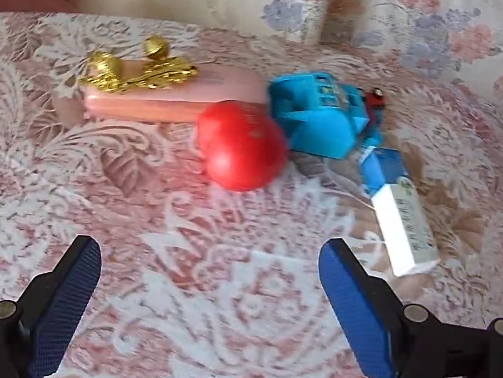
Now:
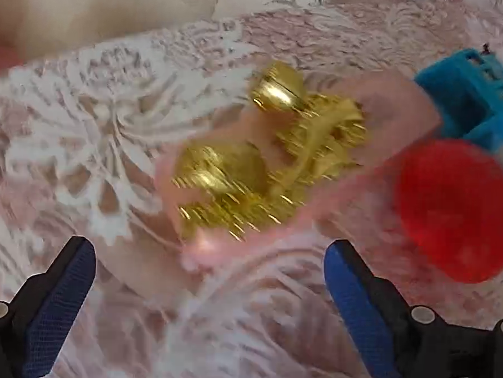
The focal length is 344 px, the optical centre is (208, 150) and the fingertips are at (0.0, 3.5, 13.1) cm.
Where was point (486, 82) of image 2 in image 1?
[316, 92]
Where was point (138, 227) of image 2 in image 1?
[75, 95]
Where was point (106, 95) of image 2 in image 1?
[98, 41]
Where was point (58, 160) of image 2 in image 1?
[58, 59]
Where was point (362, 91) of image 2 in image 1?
[213, 68]
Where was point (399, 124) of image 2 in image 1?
[219, 88]
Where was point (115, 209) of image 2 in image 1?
[71, 85]
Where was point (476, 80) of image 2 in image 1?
[310, 89]
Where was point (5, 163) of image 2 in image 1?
[33, 53]
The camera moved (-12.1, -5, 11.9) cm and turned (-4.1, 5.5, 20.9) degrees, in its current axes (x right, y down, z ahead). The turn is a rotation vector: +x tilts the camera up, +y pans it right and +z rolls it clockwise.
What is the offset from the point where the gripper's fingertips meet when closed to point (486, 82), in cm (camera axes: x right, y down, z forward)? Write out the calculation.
In image 1: (316, 92)
Lens distortion: too large to triangulate
Estimated depth ≈ 14.6 cm
Right of the camera ≈ 15.9 cm
Down from the camera ≈ -3.9 cm
Offset = (right, down, depth) − fingertips = (15.9, -3.9, 14.6) − (0.0, 3.5, 13.1) = (15.9, -7.4, 1.5) cm
Is that point where the fingertips would close? no
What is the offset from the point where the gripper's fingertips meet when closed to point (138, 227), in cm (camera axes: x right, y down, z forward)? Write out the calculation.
In image 1: (75, 95)
Lens distortion: too large to triangulate
Estimated depth ≈ 14.0 cm
Right of the camera ≈ -2.9 cm
Down from the camera ≈ 3.3 cm
Offset = (right, down, depth) − fingertips = (-2.9, 3.3, 14.0) − (0.0, 3.5, 13.1) = (-2.9, -0.2, 0.9) cm
Is that point where the fingertips would close? maybe
